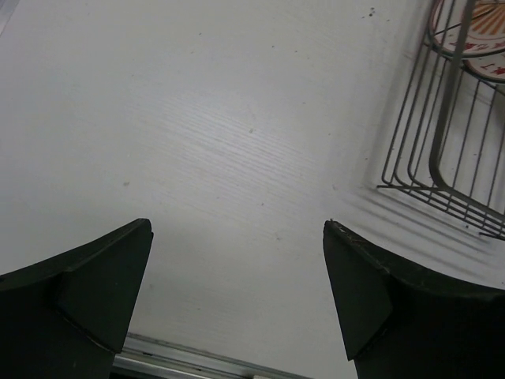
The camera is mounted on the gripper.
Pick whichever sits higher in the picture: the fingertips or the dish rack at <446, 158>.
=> the dish rack at <446, 158>
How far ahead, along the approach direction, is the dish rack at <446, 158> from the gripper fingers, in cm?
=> 21.6 cm
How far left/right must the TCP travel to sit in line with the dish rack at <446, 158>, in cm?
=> right: 27.1 cm
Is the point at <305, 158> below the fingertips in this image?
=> no
